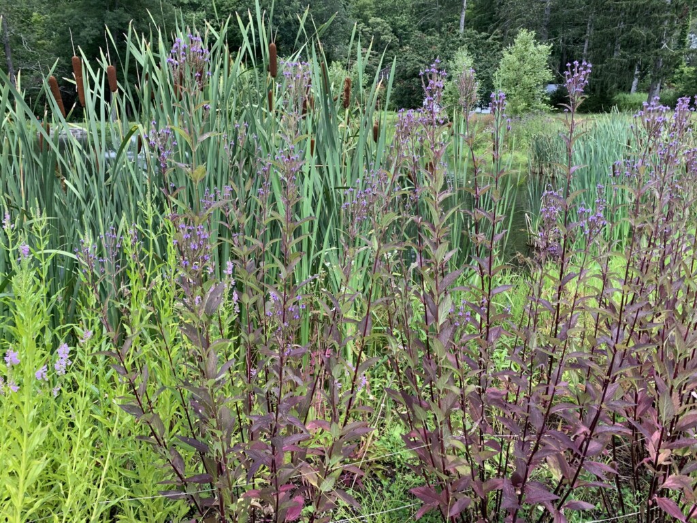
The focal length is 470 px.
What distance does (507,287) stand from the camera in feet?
5.12

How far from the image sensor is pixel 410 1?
51.6m

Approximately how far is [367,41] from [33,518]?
51.5 metres

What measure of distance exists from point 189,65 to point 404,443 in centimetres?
170

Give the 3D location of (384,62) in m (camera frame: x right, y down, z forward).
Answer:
(2.74, -15.23, 36.00)

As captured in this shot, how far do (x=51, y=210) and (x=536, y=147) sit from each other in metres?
8.74

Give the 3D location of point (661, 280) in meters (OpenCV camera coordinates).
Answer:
(0.98, 0.06, 1.46)

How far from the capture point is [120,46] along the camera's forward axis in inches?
1227

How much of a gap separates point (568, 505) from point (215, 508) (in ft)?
3.65

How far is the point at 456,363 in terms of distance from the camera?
151 centimetres

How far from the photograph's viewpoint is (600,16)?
130ft

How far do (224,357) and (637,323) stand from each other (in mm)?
1445

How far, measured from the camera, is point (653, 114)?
1.86m

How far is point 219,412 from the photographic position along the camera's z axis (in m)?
1.32

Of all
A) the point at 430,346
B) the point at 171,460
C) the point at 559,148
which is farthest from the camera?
the point at 559,148

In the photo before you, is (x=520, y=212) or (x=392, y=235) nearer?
(x=392, y=235)

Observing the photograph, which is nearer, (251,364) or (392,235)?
(251,364)

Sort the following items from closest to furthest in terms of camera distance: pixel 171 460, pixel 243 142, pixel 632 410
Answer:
pixel 171 460 → pixel 632 410 → pixel 243 142

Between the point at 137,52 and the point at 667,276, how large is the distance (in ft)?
10.7

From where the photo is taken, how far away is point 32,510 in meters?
1.18

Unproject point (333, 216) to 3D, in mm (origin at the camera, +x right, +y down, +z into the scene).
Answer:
(-95, -276, 2906)

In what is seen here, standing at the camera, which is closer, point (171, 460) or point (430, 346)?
point (171, 460)

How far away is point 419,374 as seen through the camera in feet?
5.29
